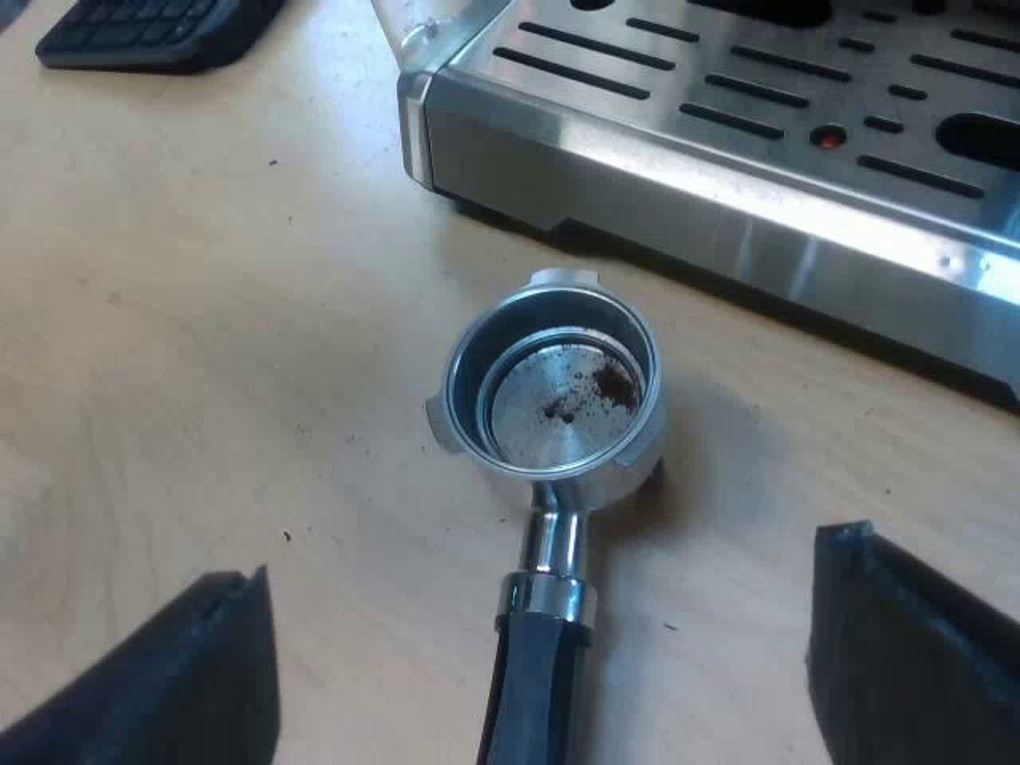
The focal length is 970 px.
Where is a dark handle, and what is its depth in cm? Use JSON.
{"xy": [539, 657], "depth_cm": 24.6}
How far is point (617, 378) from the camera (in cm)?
27.3
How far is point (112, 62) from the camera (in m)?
0.50
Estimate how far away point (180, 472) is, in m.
0.35
